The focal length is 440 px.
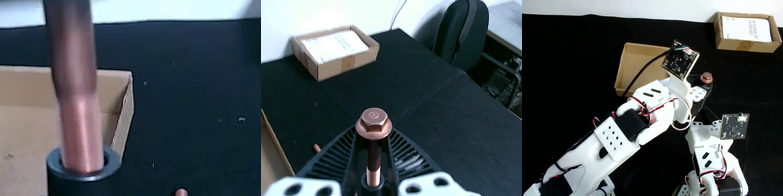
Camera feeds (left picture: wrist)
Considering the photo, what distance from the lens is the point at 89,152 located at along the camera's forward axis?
0.358 feet

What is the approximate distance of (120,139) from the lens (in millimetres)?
350

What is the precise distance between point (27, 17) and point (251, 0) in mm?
249

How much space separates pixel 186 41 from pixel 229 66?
0.207ft

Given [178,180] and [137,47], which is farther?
[137,47]

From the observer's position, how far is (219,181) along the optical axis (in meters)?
0.333

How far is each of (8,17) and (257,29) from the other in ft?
0.923

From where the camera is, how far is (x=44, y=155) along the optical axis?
1.198ft

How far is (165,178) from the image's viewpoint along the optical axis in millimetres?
339

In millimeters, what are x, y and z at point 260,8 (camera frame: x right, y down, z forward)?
(135, -93, 490)

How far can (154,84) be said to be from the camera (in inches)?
17.07

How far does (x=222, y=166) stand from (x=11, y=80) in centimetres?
19.7

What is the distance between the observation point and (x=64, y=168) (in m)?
0.112

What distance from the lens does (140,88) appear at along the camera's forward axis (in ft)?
1.415

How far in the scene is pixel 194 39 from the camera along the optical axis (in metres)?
0.489

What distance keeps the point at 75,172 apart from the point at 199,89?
323 mm

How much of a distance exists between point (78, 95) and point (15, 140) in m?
0.293

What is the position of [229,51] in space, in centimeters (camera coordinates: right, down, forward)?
(9.9, -4.7, 46.5)

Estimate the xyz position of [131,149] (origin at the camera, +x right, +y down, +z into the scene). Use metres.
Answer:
(0.001, 0.043, 0.366)
